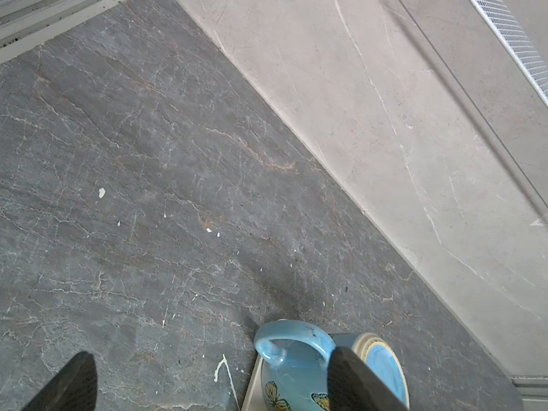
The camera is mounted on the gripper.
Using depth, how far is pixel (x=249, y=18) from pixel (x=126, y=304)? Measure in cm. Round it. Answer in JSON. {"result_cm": 44}
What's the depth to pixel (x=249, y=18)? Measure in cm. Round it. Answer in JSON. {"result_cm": 51}
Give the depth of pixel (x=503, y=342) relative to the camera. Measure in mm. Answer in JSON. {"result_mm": 843}
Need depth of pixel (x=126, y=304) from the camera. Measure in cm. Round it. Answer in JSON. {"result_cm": 28}
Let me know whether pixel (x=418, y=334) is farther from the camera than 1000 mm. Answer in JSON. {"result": false}
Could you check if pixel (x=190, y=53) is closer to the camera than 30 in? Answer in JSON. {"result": true}
